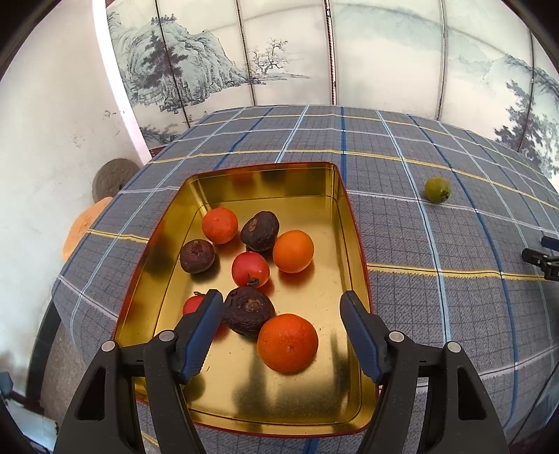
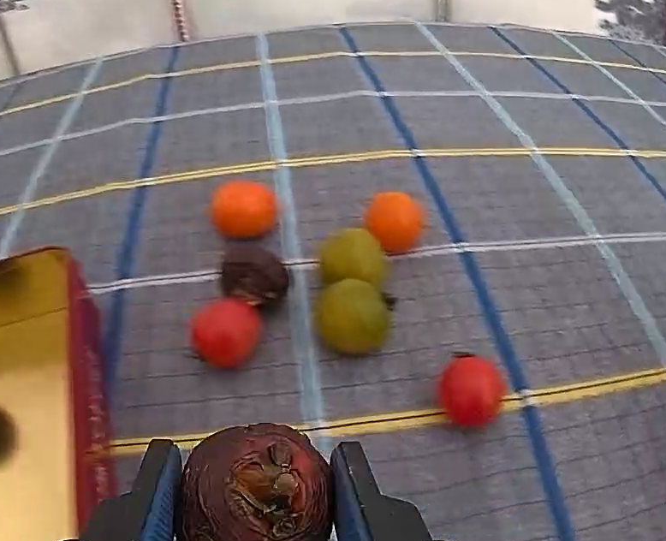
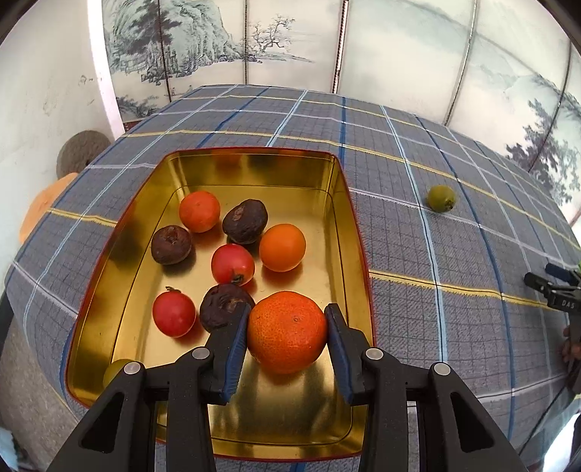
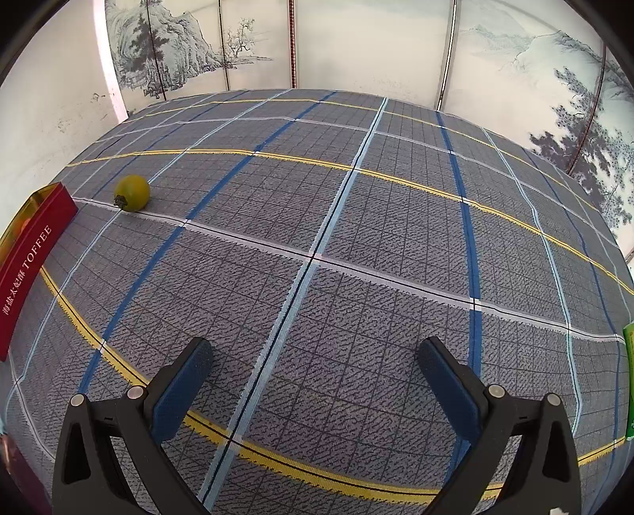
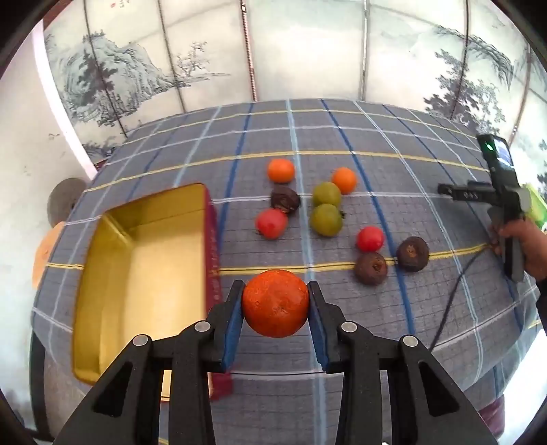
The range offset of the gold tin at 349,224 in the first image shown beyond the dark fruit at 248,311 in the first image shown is 0.028 m.
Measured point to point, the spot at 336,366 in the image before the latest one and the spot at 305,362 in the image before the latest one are 0.015 m apart.
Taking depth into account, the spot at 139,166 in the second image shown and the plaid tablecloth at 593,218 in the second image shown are 0.347 m apart.
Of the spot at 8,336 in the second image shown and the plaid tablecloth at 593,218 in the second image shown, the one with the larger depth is the plaid tablecloth at 593,218 in the second image shown.
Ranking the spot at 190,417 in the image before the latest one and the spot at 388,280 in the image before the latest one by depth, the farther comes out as the spot at 388,280 in the image before the latest one.
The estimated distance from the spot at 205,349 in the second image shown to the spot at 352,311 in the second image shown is 0.071 m.
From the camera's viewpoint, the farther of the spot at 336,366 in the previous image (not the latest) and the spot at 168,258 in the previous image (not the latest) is the spot at 168,258 in the previous image (not the latest).
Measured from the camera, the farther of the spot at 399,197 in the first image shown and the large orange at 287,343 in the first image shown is the spot at 399,197 in the first image shown.
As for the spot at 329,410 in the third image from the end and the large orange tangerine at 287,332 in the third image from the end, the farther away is the spot at 329,410 in the third image from the end.
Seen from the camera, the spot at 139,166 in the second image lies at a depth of 0.395 m.
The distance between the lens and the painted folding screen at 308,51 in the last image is 0.630 m.
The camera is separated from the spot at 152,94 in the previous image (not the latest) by 0.971 m.
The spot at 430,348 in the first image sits 0.065 m from the camera.
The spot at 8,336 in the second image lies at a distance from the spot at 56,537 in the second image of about 0.133 m.
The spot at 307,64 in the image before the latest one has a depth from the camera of 0.607 m.
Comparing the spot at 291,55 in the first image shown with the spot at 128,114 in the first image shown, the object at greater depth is the spot at 128,114 in the first image shown.
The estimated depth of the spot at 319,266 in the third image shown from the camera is 0.191 m.
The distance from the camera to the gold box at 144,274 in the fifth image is 0.227 m.
